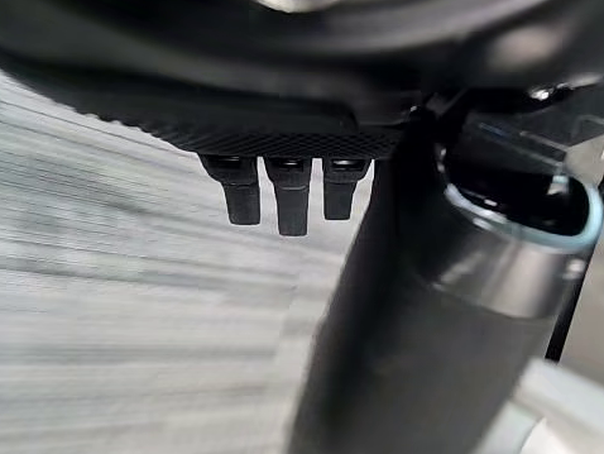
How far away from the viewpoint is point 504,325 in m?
0.065

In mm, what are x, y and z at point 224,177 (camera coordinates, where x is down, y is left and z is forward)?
(-15, 24, 123)

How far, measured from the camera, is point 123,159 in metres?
0.616

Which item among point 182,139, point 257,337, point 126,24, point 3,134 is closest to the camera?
point 126,24

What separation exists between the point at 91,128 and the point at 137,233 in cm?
16.7

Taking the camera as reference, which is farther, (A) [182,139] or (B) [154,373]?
(B) [154,373]

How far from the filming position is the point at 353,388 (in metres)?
0.082

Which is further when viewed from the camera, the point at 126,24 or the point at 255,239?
the point at 255,239

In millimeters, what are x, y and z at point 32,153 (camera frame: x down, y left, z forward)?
(-101, 370, 570)

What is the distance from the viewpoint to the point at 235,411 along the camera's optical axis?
2.587 ft

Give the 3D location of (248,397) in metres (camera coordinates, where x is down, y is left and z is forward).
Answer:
(0.347, 0.108, 0.795)

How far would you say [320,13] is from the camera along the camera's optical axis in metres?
0.048

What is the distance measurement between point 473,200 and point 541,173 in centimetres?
1.3

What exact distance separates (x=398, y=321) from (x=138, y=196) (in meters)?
0.631

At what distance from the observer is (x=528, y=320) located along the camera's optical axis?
6.5 centimetres

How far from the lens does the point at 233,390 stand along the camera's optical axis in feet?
2.547

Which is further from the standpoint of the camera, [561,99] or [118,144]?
[118,144]

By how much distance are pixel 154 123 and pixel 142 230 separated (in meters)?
0.623

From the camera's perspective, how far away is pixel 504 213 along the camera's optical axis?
0.065 meters

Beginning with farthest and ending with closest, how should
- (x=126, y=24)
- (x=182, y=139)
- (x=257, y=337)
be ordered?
1. (x=257, y=337)
2. (x=182, y=139)
3. (x=126, y=24)

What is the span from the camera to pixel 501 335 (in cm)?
6.6

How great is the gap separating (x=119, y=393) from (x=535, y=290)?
760 millimetres

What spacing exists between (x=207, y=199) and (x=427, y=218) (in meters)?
0.647
